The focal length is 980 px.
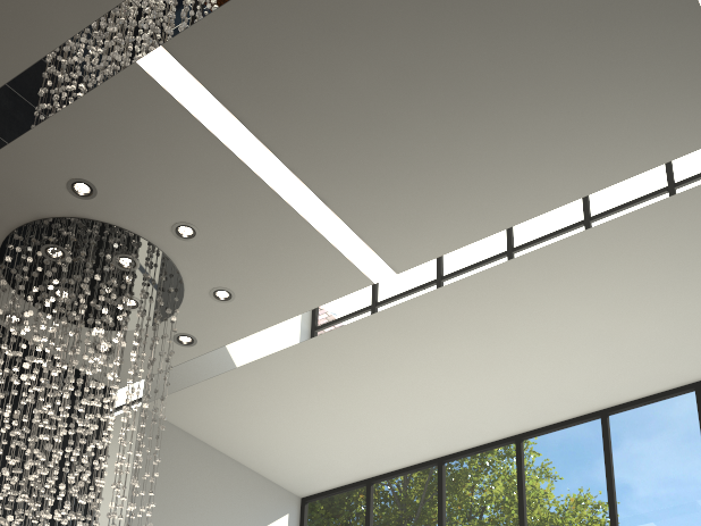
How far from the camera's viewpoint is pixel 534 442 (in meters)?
8.99

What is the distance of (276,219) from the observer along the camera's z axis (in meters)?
6.96

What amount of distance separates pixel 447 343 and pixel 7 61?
373cm

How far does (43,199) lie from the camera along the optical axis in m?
6.92

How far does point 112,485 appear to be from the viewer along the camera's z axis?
619 cm

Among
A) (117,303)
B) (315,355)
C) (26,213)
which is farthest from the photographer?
(315,355)

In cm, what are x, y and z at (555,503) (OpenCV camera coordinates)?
(183, 210, 848)

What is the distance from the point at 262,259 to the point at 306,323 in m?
0.80

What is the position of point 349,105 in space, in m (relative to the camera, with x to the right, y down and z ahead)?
(0.01, -0.89, 6.17)

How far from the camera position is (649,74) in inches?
232

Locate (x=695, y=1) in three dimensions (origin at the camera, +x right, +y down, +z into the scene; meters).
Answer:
(1.81, -1.32, 5.51)

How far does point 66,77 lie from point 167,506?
4081mm

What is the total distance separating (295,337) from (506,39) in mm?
3168

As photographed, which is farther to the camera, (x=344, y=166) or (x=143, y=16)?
(x=344, y=166)

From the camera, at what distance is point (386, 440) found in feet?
30.5

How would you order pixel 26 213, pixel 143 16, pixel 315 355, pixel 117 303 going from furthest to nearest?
1. pixel 315 355
2. pixel 117 303
3. pixel 26 213
4. pixel 143 16

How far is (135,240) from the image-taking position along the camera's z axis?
23.5 ft

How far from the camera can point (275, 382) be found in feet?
28.1

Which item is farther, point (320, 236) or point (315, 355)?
point (315, 355)

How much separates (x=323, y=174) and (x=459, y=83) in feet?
3.61

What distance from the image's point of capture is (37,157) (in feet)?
21.7

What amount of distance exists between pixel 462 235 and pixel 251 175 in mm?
1485
